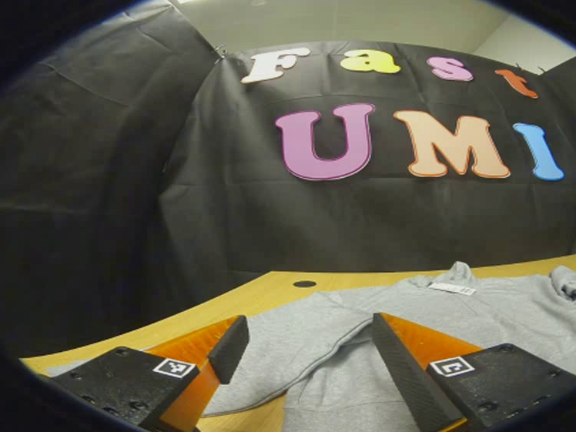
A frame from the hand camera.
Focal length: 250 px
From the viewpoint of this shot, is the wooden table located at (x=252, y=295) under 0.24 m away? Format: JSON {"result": false}
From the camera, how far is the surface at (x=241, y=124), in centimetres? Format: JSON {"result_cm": 72.2}
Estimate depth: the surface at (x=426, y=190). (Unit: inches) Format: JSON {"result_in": 23.4}
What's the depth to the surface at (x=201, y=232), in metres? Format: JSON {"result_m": 0.700}
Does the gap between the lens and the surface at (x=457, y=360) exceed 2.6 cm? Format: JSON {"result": true}
